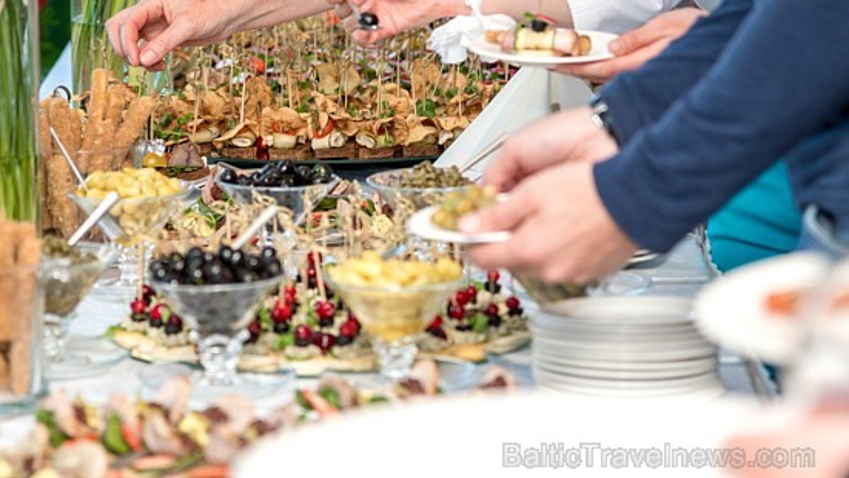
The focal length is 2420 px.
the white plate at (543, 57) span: 0.5 feet.
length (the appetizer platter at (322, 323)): 1.4 feet.
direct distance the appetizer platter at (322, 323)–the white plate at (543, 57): 1.4 feet.
